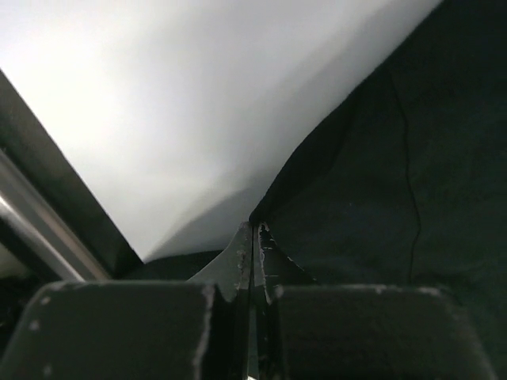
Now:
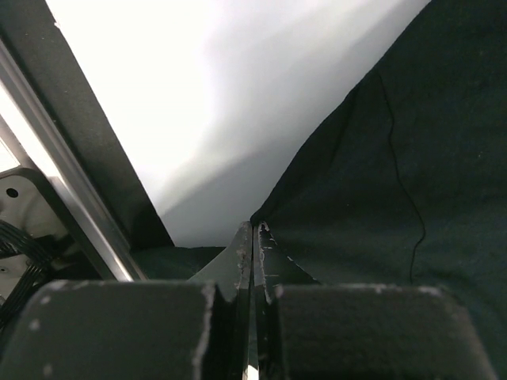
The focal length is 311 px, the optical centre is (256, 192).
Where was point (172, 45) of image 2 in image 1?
[127, 66]
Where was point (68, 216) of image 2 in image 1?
[30, 249]
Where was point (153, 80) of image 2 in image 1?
[109, 106]
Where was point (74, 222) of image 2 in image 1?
[38, 254]
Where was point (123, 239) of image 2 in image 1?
[95, 266]
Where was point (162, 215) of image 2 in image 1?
[134, 245]
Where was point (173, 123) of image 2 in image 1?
[136, 152]
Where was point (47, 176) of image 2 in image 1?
[2, 210]
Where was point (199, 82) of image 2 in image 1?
[162, 107]
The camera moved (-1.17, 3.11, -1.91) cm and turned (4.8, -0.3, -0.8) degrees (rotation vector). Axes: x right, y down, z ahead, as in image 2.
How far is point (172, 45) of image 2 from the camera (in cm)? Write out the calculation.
In image 1: (127, 66)
Lens distortion: small
With the camera's turn undone = (127, 66) rotated by (-4.8, 0.3, 0.8) degrees = (134, 94)
Shift in y = 94 − 45 = 49 px
Pixels from centre = 94 − 192 = -98 px
Depth = (focal length × move down − pixels from centre × move ahead) ÷ shift = (311 × 3.11 − (-98) × (-1.91)) ÷ 49 = (967.21 − 187.18) ÷ 49 = 780.03 ÷ 49 = 15.9 cm
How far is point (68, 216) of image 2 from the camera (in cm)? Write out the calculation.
In image 1: (30, 249)
Lens distortion: small
With the camera's turn undone = (30, 249) rotated by (-4.8, 0.3, 0.8) degrees = (27, 273)
Shift in y = 273 − 216 = 57 px
Pixels from centre = 273 − 192 = 81 px
Depth = (focal length × move down − pixels from centre × move ahead) ÷ shift = (311 × 3.11 − 81 × (-1.91)) ÷ 57 = (967.21 − (-154.71)) ÷ 57 = 1121.92 ÷ 57 = 19.7 cm
